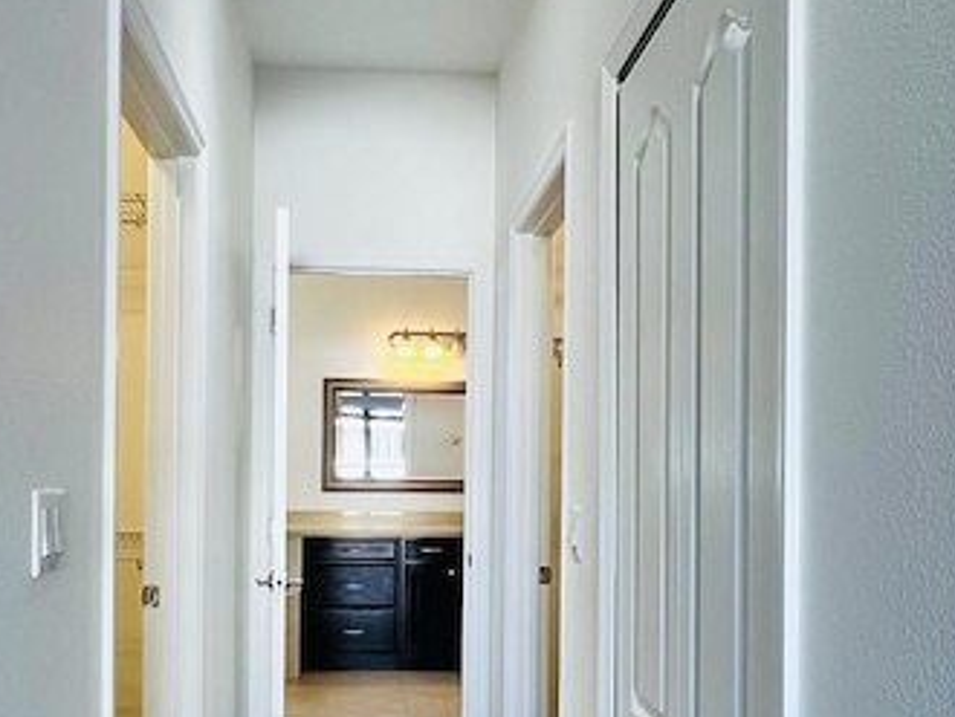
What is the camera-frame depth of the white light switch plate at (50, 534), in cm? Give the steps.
Edge pixels: (45, 489), (42, 577)
True span parallel to the image plane ≈ 11.8 cm
Span in the image = √((45 − 42)² + (577 − 489)²) = 88 px
Focal length ≈ 970 px
Depth = focal length × true span / span in the image = 970 × 11.8 / 88 = 130.1 cm
